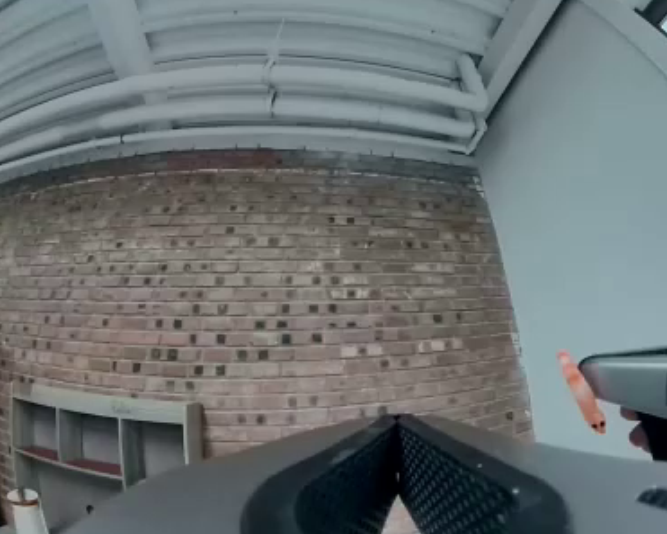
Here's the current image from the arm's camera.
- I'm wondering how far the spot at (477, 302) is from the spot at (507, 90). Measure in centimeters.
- 123.5 cm
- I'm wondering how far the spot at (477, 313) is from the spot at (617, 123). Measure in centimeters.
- 99.1 cm
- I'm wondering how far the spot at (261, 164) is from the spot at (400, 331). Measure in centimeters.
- 105.9 cm
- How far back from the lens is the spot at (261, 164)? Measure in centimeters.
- 137.5 cm
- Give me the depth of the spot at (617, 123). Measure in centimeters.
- 59.5 cm
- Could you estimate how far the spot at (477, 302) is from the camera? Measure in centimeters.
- 112.7 cm
